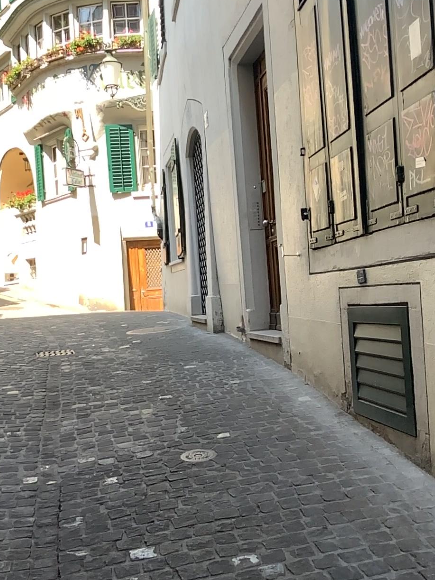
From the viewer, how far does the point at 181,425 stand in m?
4.48

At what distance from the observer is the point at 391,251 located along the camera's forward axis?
146 inches

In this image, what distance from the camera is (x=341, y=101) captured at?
164 inches

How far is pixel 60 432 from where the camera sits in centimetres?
455

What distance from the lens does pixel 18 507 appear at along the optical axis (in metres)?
3.40

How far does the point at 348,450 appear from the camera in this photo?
12.6 ft

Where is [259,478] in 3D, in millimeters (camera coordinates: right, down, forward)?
(200, 887, 3545)

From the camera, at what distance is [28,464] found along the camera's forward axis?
399cm

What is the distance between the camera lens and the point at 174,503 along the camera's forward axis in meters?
3.33

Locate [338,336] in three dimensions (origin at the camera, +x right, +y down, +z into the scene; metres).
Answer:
(0.74, 0.28, 4.63)

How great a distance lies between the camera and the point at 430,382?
131 inches

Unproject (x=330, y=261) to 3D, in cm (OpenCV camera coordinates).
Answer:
(69, -17, 462)
